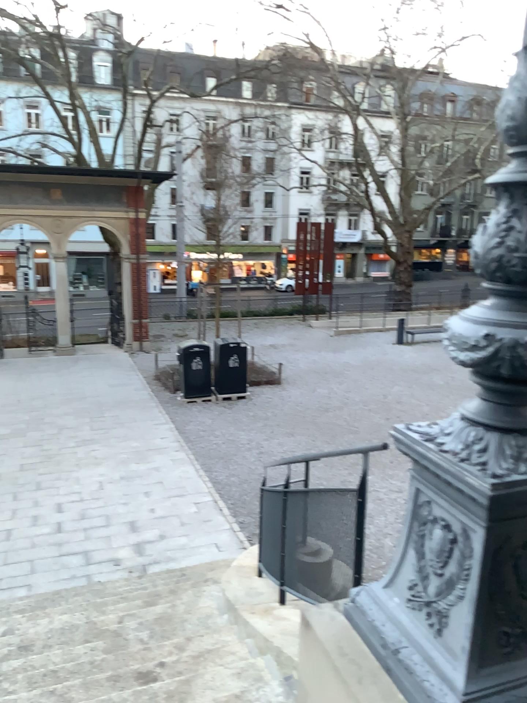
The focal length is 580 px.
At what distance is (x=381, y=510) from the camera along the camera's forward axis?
3.43m

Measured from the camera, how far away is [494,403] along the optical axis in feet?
5.54

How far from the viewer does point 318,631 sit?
208cm

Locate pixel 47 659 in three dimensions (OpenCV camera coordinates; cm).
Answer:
(-124, 182, 334)

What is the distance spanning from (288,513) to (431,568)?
186cm

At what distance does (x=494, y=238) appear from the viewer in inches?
62.6

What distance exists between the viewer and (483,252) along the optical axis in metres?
1.59

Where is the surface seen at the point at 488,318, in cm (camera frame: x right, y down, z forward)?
(62, -7, 158)

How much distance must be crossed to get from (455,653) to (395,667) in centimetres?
25

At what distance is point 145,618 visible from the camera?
13.3 ft

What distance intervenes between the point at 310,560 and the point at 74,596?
2.74 metres

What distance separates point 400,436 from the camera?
190 centimetres

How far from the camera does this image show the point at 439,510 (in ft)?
5.77

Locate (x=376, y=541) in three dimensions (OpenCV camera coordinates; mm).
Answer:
(568, 986, 2898)

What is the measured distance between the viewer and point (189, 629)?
3.67 m
